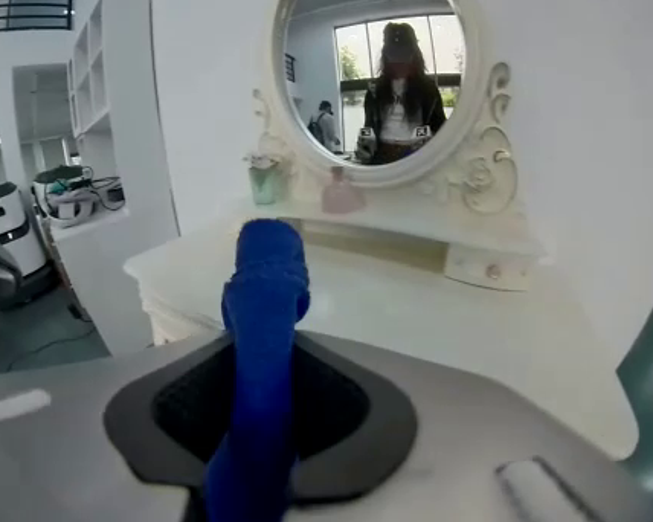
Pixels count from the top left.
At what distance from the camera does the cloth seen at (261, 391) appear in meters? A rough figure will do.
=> Roughly 0.08 m from the viewpoint.
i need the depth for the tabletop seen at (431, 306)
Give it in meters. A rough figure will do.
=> Maybe 0.40 m.
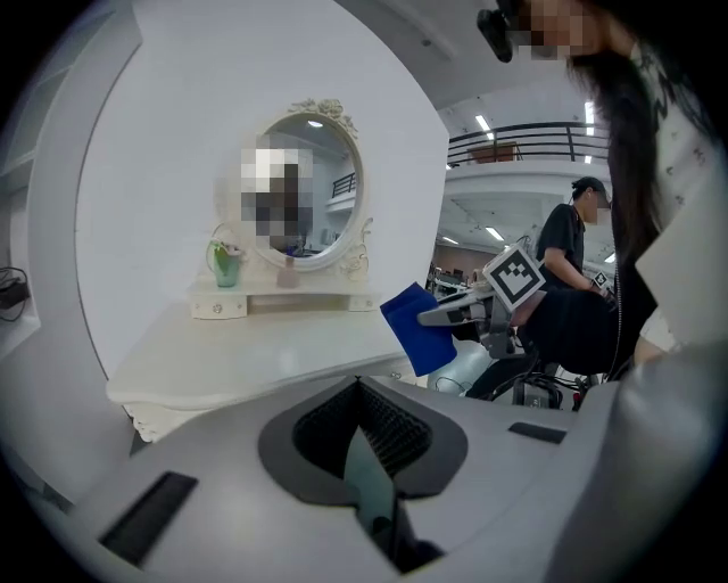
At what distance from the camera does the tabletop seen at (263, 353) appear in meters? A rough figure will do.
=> Roughly 0.35 m from the viewpoint.
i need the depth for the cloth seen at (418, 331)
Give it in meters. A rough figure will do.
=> Maybe 0.28 m.
